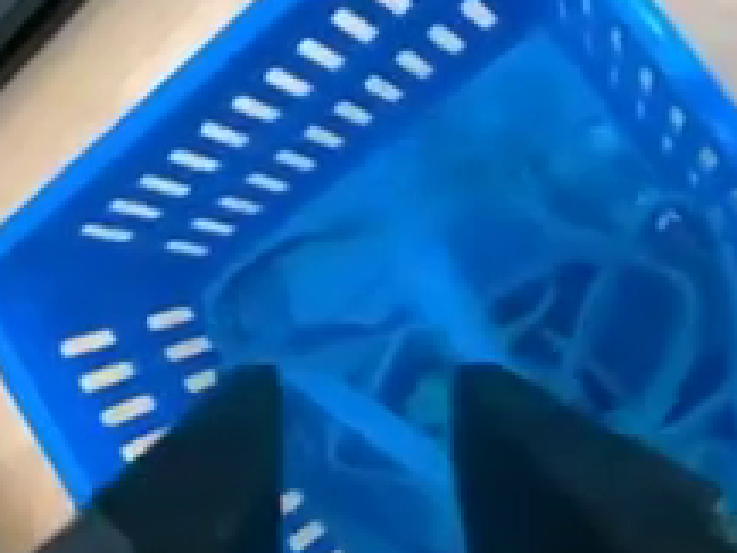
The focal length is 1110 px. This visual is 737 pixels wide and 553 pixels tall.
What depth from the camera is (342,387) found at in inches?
8.41

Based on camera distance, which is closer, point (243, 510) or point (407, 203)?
point (243, 510)

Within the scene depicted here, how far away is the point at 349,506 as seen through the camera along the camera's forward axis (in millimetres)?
217

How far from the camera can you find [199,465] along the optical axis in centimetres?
8.1

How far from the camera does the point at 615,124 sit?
197mm

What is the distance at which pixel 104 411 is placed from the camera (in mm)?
187

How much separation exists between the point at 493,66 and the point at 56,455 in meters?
0.103

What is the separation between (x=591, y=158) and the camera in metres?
0.199

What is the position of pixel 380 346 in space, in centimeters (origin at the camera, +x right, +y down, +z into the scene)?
(0.2, 1.3, 21.5)

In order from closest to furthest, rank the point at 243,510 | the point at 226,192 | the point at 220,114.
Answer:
the point at 243,510, the point at 220,114, the point at 226,192

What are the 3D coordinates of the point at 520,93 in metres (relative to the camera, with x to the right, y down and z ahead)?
(0.027, -0.033, 0.203)

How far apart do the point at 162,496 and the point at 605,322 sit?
0.137 meters

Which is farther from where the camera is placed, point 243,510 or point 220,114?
point 220,114

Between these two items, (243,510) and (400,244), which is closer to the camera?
(243,510)

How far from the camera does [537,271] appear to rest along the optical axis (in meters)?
0.204

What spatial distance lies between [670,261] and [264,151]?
0.073m

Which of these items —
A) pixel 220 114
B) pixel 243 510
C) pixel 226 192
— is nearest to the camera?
pixel 243 510

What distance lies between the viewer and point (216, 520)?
2.85 inches

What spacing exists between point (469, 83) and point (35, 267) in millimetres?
85

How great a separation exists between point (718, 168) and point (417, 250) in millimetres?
69

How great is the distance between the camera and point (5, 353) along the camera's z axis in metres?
0.179

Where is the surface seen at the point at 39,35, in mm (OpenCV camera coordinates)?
(-72, -52, 233)

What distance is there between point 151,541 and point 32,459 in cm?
19.1
